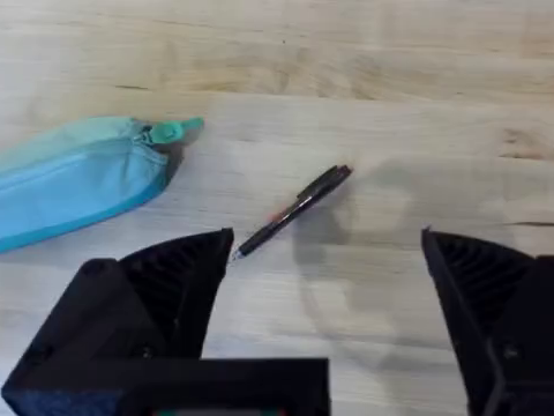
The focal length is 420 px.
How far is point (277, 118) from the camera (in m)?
0.400
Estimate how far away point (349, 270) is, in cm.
39.4
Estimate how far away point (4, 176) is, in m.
0.322
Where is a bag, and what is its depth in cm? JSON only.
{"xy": [83, 172], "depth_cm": 33.3}
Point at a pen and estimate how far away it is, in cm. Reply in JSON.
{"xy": [324, 184], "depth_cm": 38.8}
